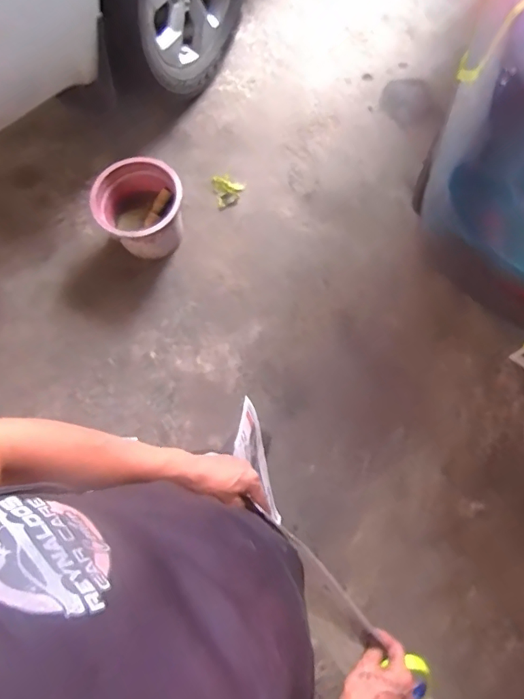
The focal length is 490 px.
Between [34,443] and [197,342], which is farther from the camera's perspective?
[197,342]

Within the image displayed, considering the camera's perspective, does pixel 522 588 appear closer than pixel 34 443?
No

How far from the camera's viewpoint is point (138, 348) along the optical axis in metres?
1.517

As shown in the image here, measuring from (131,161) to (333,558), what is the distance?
1.278 m

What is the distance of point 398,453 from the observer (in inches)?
56.59

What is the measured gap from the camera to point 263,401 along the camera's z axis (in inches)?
57.52

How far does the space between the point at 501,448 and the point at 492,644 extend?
0.506 meters

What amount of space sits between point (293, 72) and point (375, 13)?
38.0cm

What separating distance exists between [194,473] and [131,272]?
1.087m

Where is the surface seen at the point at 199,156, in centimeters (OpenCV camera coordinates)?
(-20.8, -63.7, 162.8)

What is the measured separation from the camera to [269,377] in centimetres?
146.9

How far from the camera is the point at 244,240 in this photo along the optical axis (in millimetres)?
1609

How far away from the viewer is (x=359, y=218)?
64.45 inches

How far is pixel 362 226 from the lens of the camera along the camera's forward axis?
5.325 ft

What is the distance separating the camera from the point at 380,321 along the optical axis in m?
1.472

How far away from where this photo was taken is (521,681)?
1.235 m

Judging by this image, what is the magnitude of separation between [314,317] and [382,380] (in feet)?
0.910

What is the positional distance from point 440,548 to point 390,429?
0.345 metres

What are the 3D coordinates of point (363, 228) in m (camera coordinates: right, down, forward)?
(0.334, -0.397, 1.618)

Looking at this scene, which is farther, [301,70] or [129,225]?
[301,70]

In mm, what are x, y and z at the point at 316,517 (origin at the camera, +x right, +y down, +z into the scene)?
(156, 483, 1420)

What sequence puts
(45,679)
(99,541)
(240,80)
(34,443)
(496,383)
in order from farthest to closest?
(240,80)
(496,383)
(34,443)
(99,541)
(45,679)

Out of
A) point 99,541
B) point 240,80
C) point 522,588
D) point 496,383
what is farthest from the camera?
point 240,80
